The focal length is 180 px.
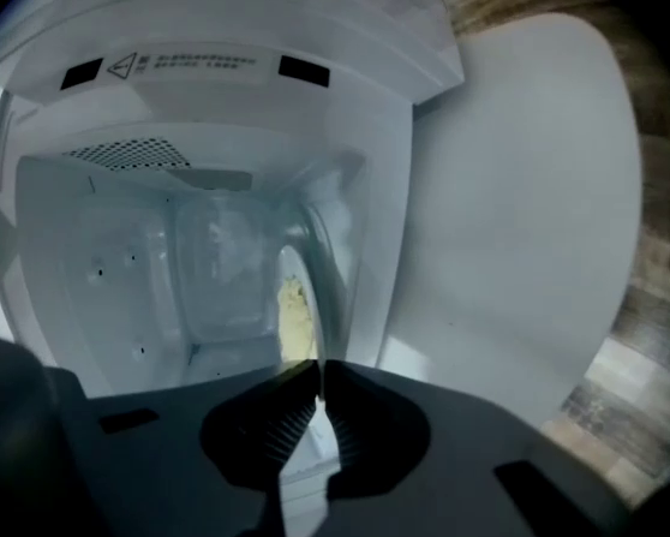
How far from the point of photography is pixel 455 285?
104 millimetres

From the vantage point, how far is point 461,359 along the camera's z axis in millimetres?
100

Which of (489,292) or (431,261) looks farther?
(431,261)

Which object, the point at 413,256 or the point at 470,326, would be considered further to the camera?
the point at 413,256

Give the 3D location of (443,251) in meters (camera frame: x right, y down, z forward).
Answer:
(0.071, -0.011, 0.110)

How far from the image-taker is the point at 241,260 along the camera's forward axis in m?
0.264

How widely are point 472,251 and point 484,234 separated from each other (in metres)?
0.012

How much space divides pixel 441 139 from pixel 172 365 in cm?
42.7

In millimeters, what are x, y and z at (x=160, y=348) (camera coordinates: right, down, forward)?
(-252, 119, 185)

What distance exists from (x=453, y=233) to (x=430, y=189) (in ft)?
0.112

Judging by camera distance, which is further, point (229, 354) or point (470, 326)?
point (229, 354)

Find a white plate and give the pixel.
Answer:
[319,321]

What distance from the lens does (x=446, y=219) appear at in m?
0.107

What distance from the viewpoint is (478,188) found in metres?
0.087

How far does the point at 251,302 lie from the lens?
0.290 meters

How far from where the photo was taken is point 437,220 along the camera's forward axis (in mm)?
111

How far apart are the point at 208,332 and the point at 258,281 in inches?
5.43

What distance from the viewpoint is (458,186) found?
3.83 inches
